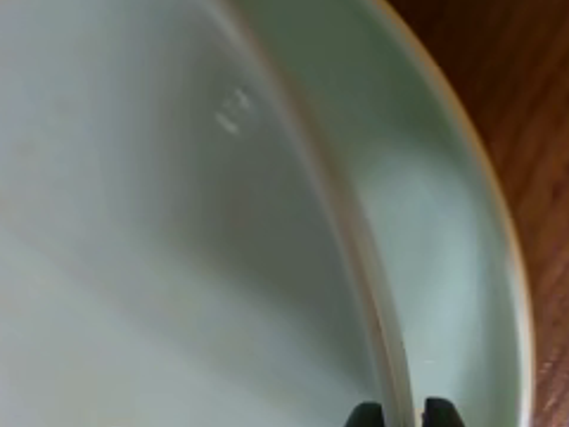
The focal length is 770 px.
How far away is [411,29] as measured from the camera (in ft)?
0.455

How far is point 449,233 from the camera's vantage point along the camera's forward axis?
0.447 ft

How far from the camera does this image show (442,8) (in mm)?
136

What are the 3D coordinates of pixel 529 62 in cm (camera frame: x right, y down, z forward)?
(4.4, -2.7, 13.2)

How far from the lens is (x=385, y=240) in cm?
14.0

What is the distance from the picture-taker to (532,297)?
0.142 m

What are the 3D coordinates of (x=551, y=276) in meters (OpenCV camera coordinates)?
(0.050, 0.012, 0.140)

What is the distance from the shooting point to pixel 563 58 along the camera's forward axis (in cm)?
12.9

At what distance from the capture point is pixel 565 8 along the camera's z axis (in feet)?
0.418

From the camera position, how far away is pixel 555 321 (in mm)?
142

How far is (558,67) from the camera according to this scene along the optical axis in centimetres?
13.0
